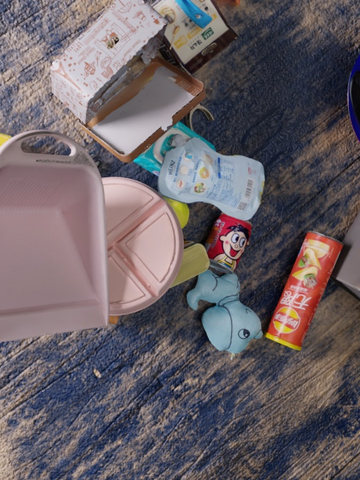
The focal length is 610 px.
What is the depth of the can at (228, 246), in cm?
107.4
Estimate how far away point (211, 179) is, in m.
0.995
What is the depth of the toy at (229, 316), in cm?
110.8
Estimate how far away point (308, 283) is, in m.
1.099
